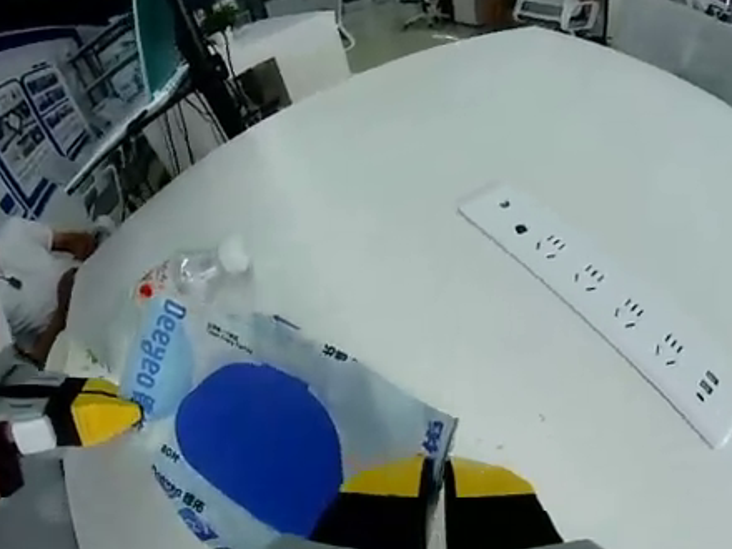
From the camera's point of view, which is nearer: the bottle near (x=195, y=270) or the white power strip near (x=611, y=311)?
The white power strip is closer.
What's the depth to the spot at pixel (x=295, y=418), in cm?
Roughly 14.9cm.
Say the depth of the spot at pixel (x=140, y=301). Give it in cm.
The spot at pixel (x=140, y=301) sits about 28.9cm away.
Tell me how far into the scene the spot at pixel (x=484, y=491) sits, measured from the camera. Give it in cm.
About 8.0cm from the camera.
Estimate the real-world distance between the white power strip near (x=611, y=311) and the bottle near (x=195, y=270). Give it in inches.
Approximately 13.7in.
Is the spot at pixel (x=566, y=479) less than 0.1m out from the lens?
no
